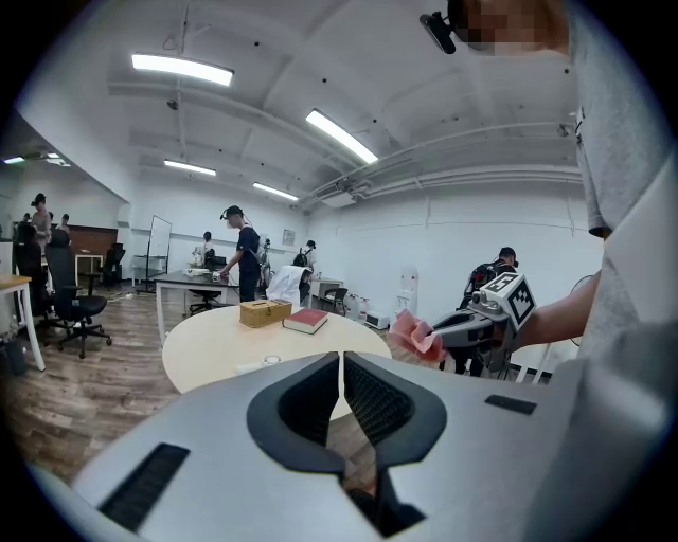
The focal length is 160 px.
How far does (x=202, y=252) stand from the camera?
2.891 meters

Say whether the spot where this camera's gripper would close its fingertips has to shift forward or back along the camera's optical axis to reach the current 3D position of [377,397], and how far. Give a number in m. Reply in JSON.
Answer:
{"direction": "back", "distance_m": 0.043}

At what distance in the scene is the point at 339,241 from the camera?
4433 millimetres

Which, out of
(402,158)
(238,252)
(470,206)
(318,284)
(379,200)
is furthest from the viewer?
(318,284)

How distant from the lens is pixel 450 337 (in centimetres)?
20.8

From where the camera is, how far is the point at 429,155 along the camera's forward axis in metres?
2.360

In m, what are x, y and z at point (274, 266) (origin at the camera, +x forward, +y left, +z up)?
(5.223, 2.157, 0.268)

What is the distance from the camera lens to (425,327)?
0.738ft

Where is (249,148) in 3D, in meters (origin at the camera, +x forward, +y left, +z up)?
(2.770, 1.987, 2.807)

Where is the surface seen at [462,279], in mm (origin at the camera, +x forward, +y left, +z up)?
(2200, -1979, -94)

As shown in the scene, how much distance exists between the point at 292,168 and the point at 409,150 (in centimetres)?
279.5

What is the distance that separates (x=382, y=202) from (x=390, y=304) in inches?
91.43

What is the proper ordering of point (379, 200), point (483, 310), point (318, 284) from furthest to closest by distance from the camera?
1. point (318, 284)
2. point (379, 200)
3. point (483, 310)

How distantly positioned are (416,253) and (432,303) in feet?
3.153

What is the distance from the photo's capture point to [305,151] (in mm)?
2940

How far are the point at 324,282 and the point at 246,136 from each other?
3768 mm

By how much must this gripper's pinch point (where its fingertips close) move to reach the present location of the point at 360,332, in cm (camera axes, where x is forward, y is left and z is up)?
(77.0, -11.8, -28.3)

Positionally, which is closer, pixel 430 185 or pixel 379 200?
pixel 430 185

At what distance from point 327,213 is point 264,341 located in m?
4.917

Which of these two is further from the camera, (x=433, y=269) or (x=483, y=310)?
(x=433, y=269)

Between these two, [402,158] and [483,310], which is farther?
[402,158]

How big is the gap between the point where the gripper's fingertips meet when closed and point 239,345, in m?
0.625

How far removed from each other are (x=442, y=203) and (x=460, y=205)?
13.31 inches

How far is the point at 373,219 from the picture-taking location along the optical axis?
3.661 metres

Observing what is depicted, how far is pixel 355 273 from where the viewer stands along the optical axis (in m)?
3.877

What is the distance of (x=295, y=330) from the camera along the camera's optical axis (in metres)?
0.776

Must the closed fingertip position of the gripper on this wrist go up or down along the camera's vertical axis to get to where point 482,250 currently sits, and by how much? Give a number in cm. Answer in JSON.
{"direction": "up", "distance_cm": 42.8}
